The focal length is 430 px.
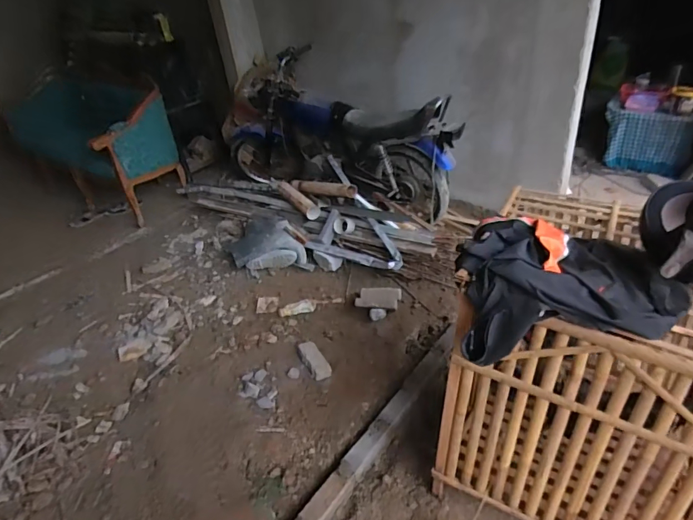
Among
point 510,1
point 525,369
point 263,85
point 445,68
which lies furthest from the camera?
point 263,85

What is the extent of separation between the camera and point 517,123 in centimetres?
228.6

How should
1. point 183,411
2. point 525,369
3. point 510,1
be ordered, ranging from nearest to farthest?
point 525,369 → point 183,411 → point 510,1

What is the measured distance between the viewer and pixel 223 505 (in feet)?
4.767

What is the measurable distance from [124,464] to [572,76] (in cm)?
251.1

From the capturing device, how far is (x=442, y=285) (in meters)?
2.261

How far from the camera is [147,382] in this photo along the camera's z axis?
1.908m

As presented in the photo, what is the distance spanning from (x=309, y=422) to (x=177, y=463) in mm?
467

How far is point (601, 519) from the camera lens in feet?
3.581

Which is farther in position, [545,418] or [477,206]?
[477,206]

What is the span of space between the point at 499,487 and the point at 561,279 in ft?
2.222

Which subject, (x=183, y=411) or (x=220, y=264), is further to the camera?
(x=220, y=264)

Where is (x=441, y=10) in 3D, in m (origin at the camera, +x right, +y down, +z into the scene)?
(0.507, -1.315, 2.246)

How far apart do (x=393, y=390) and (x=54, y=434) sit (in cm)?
126.5

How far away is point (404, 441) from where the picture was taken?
64.25 inches

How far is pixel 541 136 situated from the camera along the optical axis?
222.6 centimetres

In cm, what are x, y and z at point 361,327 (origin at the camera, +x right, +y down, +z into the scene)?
(7.9, 31.8, 206.4)

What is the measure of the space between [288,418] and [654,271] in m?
1.333

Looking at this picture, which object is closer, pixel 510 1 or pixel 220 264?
pixel 510 1

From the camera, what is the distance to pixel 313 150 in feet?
9.361

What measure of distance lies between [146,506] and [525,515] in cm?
118.6

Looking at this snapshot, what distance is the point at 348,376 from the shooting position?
180.8 centimetres

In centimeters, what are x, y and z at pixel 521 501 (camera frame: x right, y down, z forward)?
(50.5, 69.6, 120.4)
